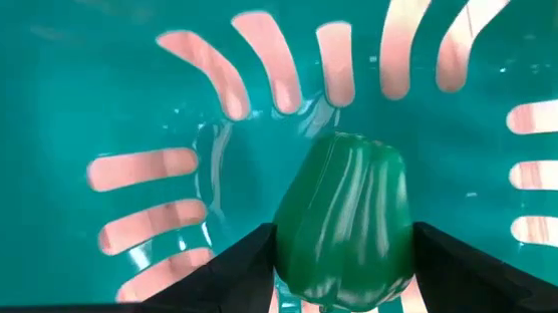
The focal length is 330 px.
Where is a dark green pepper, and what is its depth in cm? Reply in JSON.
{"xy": [343, 223], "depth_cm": 9.1}
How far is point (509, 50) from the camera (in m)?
0.142
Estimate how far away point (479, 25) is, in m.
0.142
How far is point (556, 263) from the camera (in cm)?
14.8
